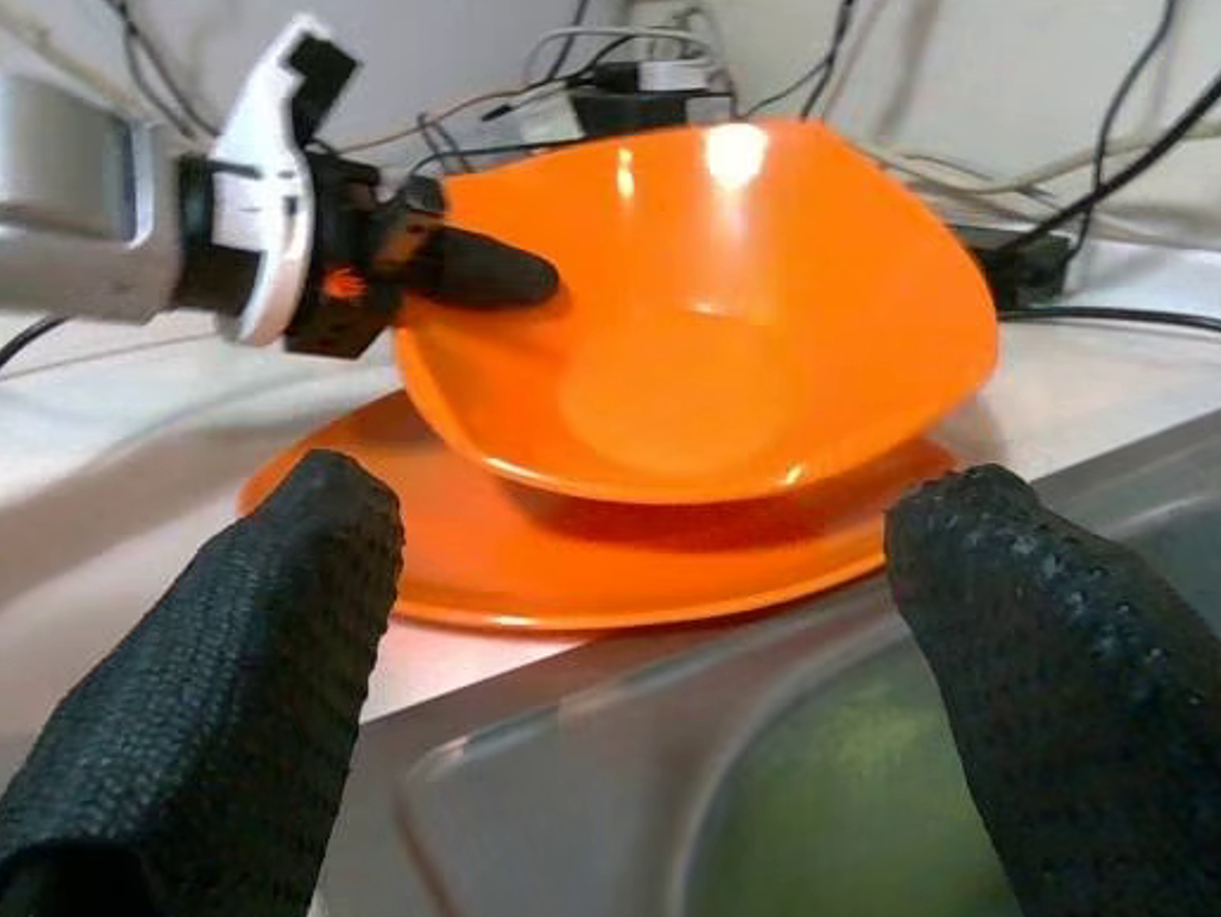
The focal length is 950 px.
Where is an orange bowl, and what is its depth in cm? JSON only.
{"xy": [768, 319], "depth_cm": 36.7}
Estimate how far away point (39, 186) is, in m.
0.254
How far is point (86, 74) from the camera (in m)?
0.752
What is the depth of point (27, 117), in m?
0.259
